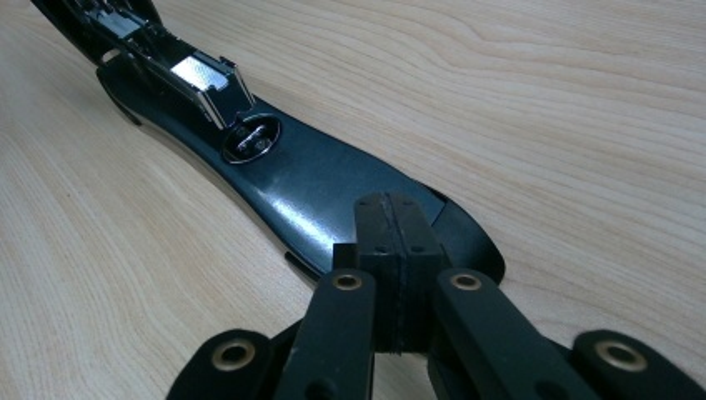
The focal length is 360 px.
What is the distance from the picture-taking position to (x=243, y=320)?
126 millimetres

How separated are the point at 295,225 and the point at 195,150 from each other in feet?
0.217

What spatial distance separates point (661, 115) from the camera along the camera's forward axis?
140mm

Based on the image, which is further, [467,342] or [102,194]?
[102,194]

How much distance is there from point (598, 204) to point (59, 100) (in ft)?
0.993

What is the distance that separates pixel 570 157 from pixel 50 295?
0.704 feet

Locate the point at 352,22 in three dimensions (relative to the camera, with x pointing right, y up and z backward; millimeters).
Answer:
(0, 107, -219)

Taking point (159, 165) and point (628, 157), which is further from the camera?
point (159, 165)

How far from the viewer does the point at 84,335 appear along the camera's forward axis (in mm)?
134

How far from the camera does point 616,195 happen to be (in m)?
0.126

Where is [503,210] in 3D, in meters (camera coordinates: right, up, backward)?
(0.055, -0.004, -0.131)

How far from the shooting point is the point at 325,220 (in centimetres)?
12.5

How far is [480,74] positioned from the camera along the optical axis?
0.172 meters

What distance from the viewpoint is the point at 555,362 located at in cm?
4.9

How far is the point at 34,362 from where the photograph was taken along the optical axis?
0.432 feet

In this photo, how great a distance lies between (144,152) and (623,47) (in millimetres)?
238

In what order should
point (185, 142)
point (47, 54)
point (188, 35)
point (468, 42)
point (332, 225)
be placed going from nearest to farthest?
point (332, 225), point (185, 142), point (468, 42), point (188, 35), point (47, 54)
